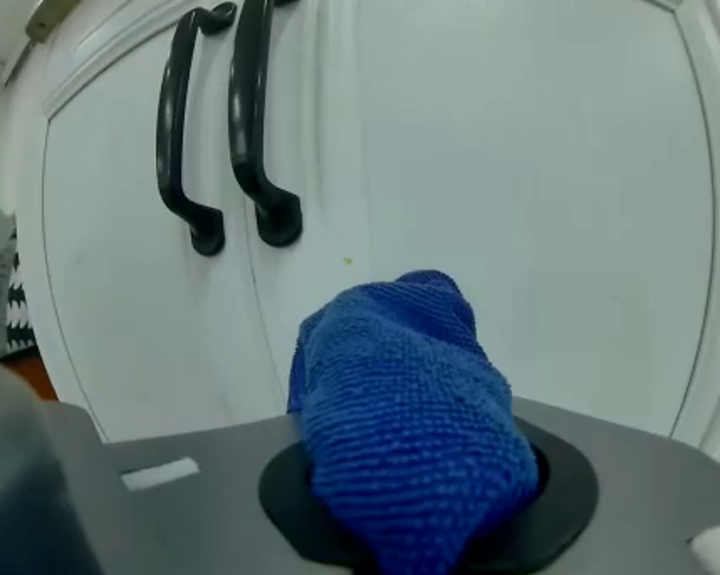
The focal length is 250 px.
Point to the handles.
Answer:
(245, 111)

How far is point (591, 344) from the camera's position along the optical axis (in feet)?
0.600

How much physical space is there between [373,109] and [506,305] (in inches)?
9.66

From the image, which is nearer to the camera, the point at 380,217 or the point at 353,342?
the point at 353,342

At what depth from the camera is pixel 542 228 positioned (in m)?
0.182

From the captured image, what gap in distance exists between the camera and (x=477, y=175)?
199mm

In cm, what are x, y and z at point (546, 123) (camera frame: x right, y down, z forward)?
(15.7, -14.7, 15.5)

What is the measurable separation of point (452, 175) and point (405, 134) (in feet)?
0.211

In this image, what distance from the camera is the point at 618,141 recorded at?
12.5cm

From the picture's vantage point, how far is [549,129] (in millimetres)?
155

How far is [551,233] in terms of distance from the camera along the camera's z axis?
0.179 metres

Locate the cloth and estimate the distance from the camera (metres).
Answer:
[408,413], 0.049 metres

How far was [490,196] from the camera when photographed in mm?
198

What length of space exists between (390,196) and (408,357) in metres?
0.214

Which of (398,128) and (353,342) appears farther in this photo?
(398,128)

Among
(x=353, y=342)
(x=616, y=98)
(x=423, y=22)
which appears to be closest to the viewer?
(x=353, y=342)

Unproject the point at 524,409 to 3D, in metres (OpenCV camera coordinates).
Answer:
(0.054, 0.045, 0.072)

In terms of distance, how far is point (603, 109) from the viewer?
0.124m

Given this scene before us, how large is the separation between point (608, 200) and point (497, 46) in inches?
7.35
